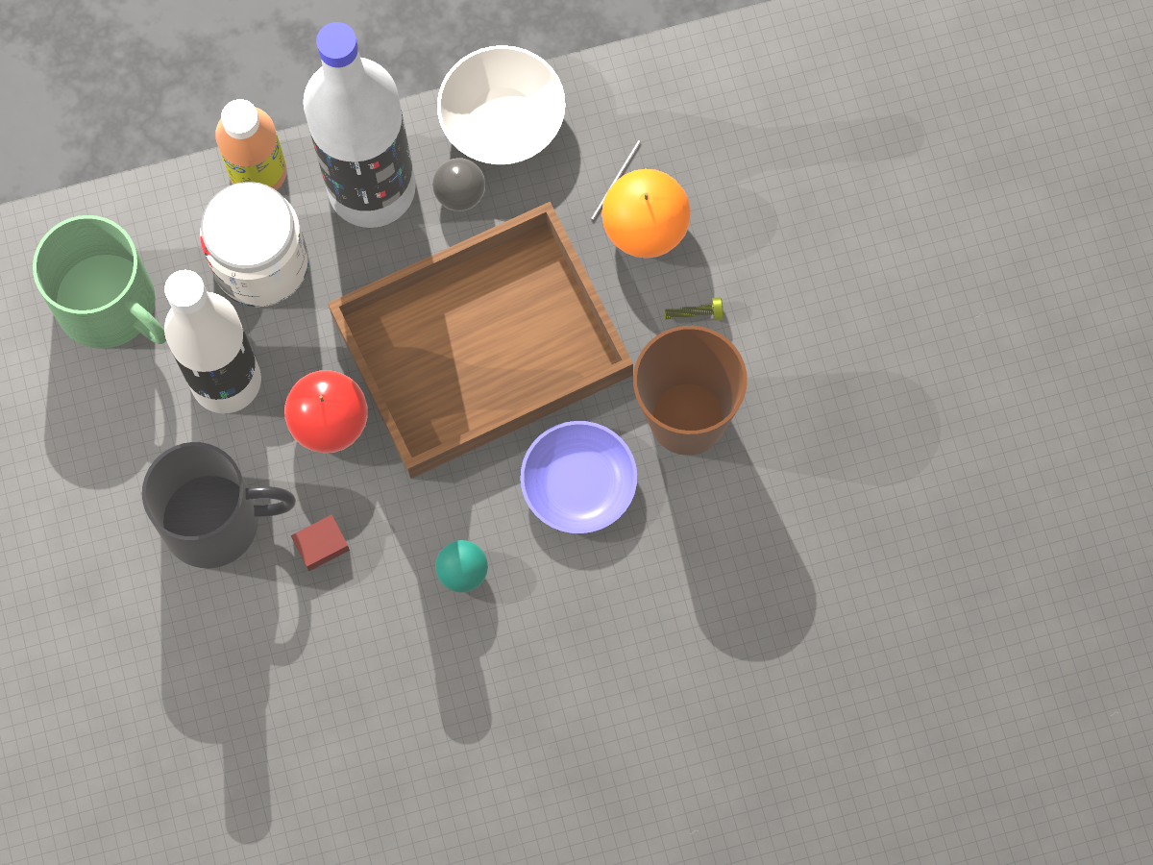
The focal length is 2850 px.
Let me know whether the ball near (458,185) is farther from the camera than 1.6 metres. Return JSON.
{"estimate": true}

Does the spot at pixel (525,147) lie beyond 6 metres of the camera? Return JSON.
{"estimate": false}

I want to know how far the mug near (206,505) is from the camera. (Unit: meters) Return JSON.
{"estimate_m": 2.36}

Give me the direct distance from the bottle near (358,133) to the spot at pixel (992,107). (Unit: meters) Return JSON.
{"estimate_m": 0.57}

Checking: how far is the bottle near (358,133) from my camera right now, in meters? Return JSON.
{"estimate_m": 2.25}

